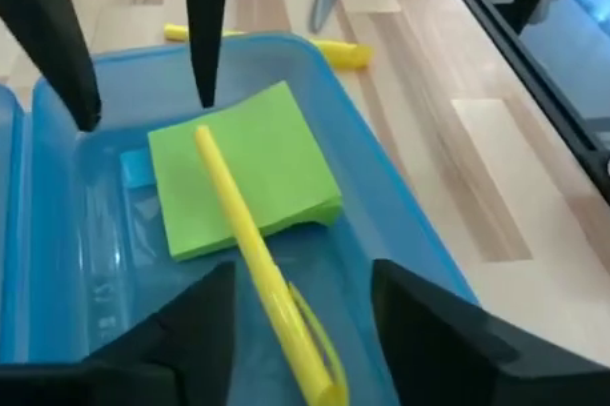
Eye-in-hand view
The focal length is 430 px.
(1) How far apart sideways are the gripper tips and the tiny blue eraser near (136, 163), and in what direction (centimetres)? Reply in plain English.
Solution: The horizontal offset in the image from the tool tip to the tiny blue eraser near (136, 163) is 7.6 cm to the left.
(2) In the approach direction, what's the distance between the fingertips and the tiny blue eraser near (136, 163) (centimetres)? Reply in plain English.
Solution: The gripper's remaining advance to be level with the tiny blue eraser near (136, 163) is 11.7 cm.
